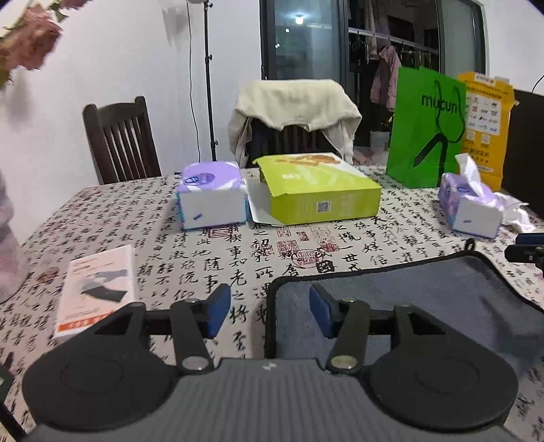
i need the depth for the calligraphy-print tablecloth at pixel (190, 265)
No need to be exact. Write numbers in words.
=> Twelve inches.
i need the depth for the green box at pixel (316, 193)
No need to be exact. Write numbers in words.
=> Fourteen inches.
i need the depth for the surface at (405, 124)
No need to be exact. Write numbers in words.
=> Nineteen inches.
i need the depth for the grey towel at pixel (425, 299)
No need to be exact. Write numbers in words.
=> Eight inches.
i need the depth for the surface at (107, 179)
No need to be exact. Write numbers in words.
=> Twenty-six inches.
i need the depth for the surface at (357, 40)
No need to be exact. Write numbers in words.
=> Eighty-eight inches.
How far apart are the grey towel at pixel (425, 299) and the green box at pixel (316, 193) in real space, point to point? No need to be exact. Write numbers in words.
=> Eight inches.
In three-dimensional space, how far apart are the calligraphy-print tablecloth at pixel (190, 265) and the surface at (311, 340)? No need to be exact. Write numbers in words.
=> Seven inches.
